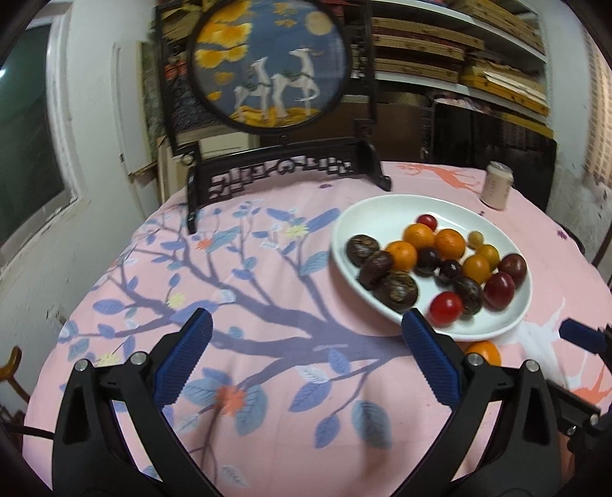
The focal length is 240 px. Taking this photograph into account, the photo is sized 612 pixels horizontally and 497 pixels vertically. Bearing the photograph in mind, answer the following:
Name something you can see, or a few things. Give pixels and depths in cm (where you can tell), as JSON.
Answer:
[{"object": "orange", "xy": [485, 351]}, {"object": "white oval plate", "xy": [367, 208], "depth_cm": 31.5}]

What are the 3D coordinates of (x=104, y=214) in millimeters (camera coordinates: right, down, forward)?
(-1003, -140, 845)

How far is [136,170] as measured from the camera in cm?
101.7

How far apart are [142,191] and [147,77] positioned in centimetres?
71.7

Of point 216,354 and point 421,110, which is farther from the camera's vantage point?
point 421,110

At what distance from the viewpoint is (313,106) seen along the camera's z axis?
384mm

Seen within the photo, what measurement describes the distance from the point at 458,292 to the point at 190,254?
0.33 meters

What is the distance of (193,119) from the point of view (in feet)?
3.72

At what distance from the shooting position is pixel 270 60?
0.31 meters

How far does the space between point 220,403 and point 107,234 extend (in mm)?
1194

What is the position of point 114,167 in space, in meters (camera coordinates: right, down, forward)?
(-0.985, -0.389, 0.870)

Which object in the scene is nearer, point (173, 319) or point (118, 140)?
point (173, 319)

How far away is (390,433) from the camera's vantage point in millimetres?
118

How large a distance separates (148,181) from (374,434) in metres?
1.52

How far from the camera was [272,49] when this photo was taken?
0.30 m

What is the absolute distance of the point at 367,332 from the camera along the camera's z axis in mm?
194

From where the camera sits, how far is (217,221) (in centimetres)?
37.0

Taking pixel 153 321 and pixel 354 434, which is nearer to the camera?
pixel 354 434
